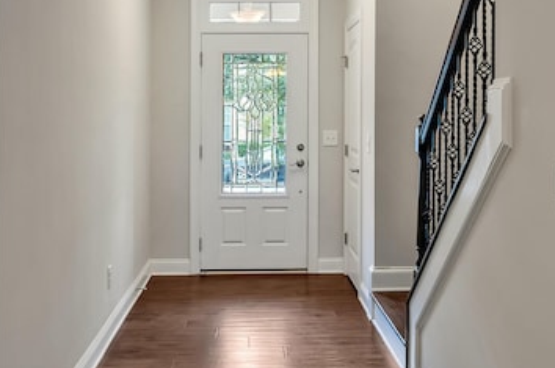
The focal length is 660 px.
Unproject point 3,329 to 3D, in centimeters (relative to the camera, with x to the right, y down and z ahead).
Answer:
(-88, 47, 207)

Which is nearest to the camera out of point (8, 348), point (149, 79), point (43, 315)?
point (8, 348)

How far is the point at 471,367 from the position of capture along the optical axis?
96.5 inches

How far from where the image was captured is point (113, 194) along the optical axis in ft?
13.0

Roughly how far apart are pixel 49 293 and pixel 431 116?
1815 mm

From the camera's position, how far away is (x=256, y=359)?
141 inches

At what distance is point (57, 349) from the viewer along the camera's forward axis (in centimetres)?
270

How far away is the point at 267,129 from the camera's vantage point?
5.50 metres

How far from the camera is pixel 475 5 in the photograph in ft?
8.20

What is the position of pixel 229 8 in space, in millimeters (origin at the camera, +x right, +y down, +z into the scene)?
(-401, -1467, 5430)

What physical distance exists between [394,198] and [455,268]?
6.14ft

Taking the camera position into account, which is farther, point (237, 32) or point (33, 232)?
point (237, 32)

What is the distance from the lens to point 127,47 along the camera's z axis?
4.37m

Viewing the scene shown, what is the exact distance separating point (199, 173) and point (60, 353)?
2828mm

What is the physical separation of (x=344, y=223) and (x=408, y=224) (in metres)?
1.13

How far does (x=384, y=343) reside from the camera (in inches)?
153

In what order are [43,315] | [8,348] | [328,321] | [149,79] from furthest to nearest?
[149,79] > [328,321] > [43,315] > [8,348]

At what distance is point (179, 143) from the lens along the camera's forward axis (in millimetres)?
5422

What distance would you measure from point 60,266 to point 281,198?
116 inches

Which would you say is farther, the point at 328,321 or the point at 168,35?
the point at 168,35

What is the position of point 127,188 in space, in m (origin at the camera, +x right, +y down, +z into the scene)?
(-1.03, 0.03, 4.46)

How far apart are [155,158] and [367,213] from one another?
6.04 feet

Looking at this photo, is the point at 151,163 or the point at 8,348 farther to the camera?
the point at 151,163
